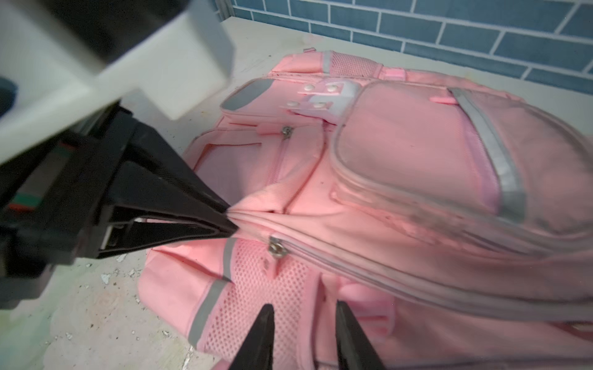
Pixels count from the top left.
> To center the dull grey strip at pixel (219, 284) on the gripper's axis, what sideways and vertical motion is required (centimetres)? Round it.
left by 6, down by 4
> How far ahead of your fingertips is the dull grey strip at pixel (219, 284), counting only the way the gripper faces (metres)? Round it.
0.05
